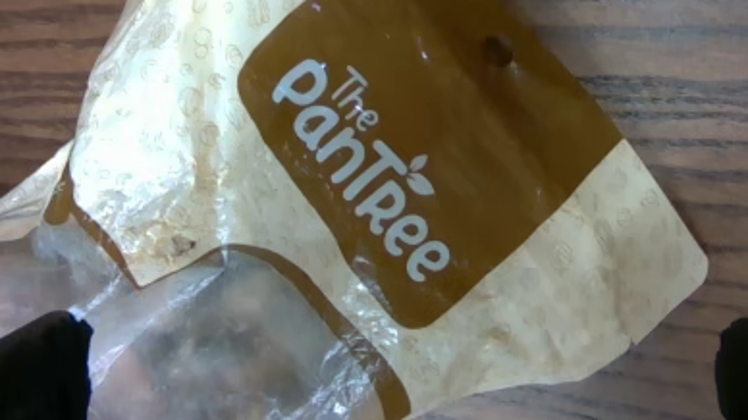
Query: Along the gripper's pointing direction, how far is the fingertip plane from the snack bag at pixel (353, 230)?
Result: around 4.2 cm
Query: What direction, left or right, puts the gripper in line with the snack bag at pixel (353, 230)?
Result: left
